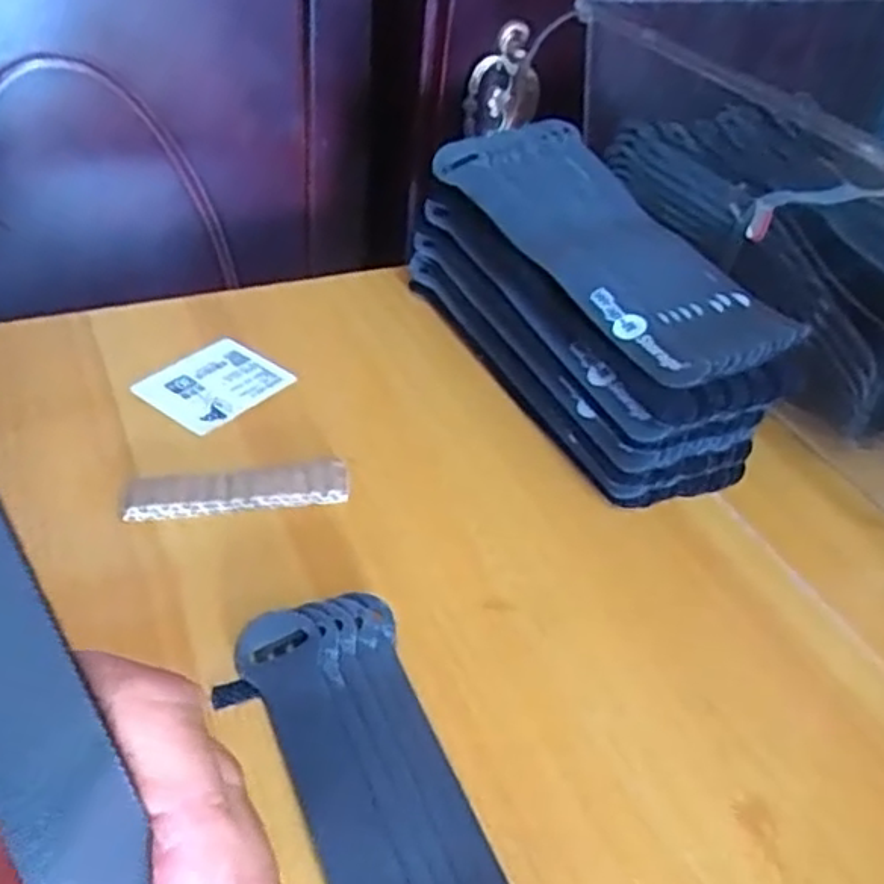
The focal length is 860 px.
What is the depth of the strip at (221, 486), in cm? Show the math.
Opposite edges: (122, 501), (349, 481)
Actual size ≈ 9.0 cm
Apparent size = √((349 − 122)² + (501 − 481)²) = 228 px
Distance from the camera = focal length × actual size ÷ apparent size = 860 × 9.0 ÷ 228 = 33.9 cm
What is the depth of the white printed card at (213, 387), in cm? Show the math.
Opposite edges: (130, 389), (296, 377)
Actual size ≈ 7.7 cm
Apparent size = √((296 − 130)² + (389 − 377)²) = 166 px
Distance from the camera = focal length × actual size ÷ apparent size = 860 × 7.7 ÷ 166 = 39.9 cm
